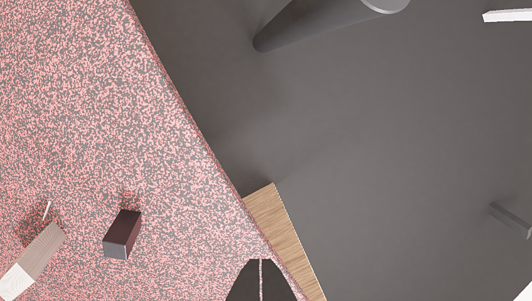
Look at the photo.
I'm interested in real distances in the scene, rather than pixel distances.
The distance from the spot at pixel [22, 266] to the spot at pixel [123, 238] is 13.5 cm.
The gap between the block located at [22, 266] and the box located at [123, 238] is 9.6 cm.
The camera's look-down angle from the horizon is 71°.
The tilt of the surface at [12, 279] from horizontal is 0°.
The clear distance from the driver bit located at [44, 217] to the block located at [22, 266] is 0.8 cm.
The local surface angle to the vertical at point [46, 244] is 0°.
